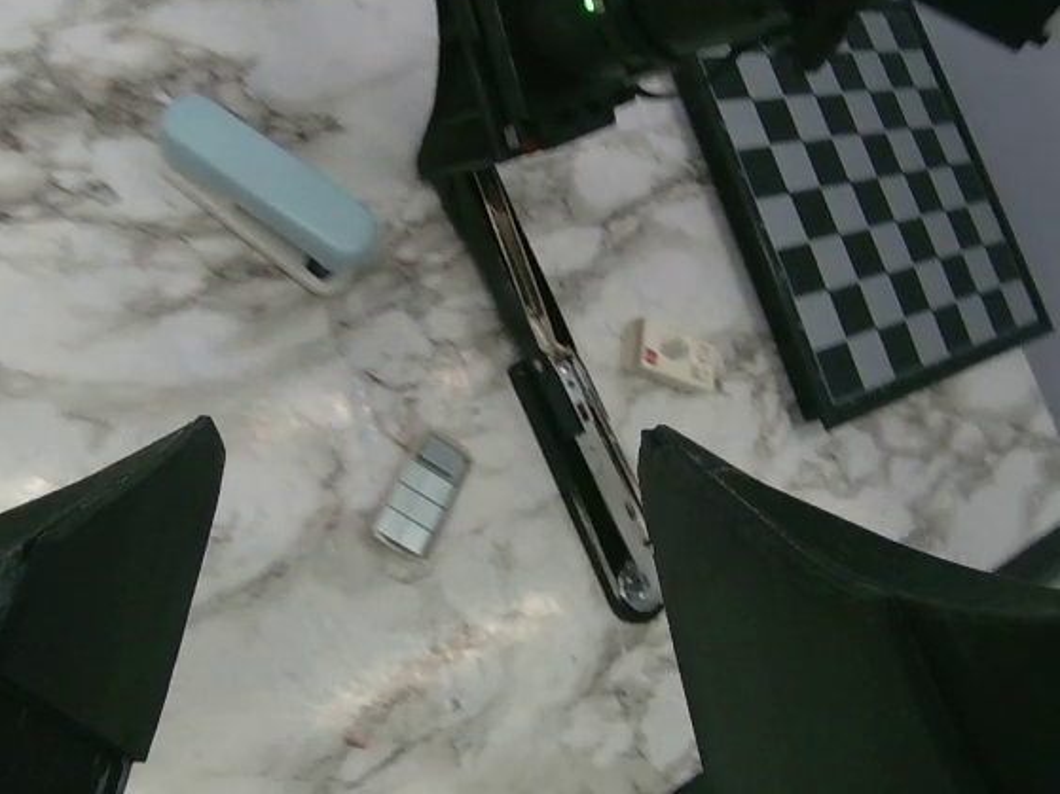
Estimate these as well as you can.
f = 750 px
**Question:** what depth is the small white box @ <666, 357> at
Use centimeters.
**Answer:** 42.8 cm

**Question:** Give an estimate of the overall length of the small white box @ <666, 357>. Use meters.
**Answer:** 0.059 m

